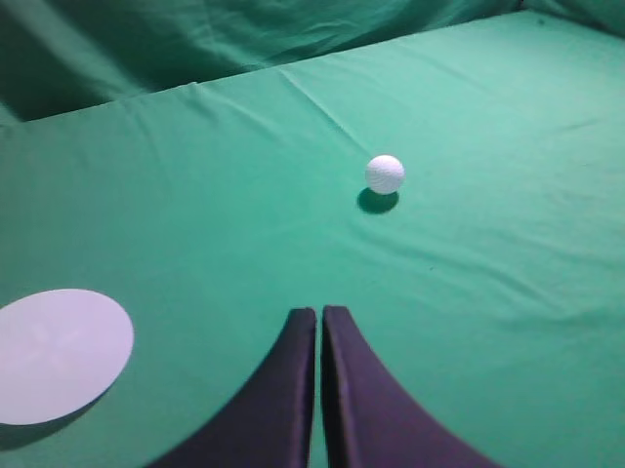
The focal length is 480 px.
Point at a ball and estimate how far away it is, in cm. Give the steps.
Position in the image: (385, 175)
Opposite edges: (365, 175), (404, 175)
Size in the image = 404 - 365 = 39 px
Actual size ≈ 3.9 cm
Depth = focal length * actual size / size in the image = 480 * 3.9 / 39 = 48.0 cm
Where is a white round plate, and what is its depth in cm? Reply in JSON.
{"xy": [65, 338], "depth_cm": 37.2}
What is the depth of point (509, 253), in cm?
43.1
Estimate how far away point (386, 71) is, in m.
0.73
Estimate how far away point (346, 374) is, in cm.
8.5
